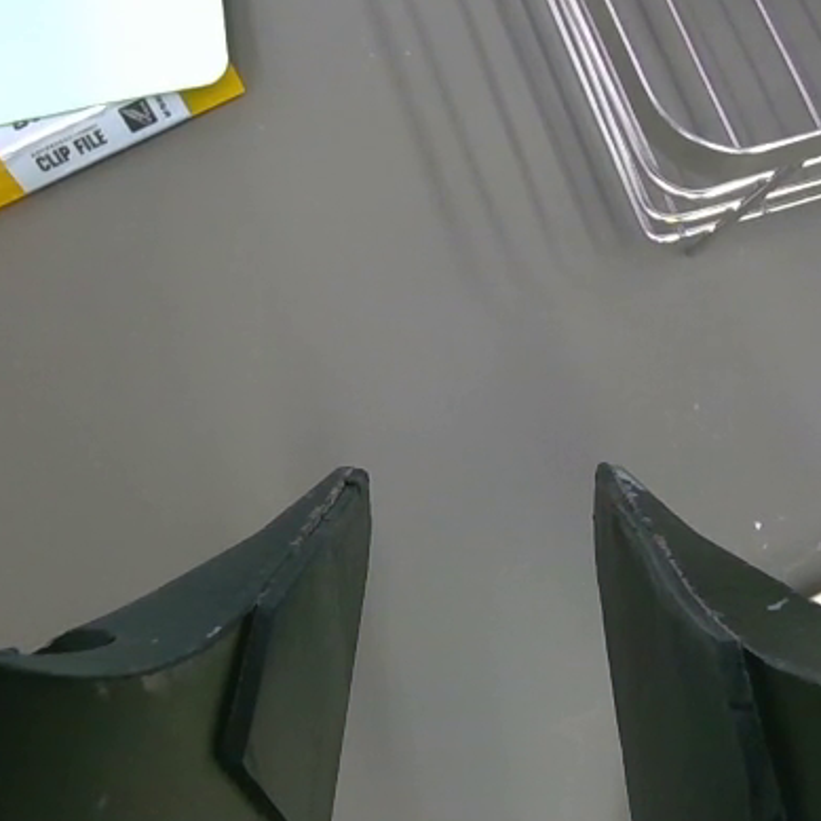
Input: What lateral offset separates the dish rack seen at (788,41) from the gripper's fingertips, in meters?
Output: 0.119 m to the right
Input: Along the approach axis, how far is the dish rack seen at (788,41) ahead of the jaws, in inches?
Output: Around 8.9 in
